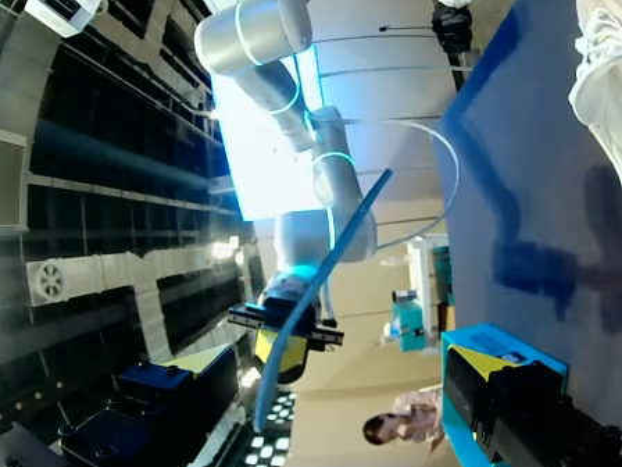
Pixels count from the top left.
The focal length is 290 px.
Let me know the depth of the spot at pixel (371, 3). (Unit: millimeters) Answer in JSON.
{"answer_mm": 1936}
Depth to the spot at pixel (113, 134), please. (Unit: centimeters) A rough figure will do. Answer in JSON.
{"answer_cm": 333}
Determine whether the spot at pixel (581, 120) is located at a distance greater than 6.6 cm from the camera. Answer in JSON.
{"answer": true}
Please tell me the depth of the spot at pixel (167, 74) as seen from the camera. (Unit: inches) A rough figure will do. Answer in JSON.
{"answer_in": 165}
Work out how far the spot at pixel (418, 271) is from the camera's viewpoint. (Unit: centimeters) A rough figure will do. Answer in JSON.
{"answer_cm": 178}
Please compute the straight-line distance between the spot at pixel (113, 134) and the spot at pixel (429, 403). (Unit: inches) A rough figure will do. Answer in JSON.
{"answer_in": 186}
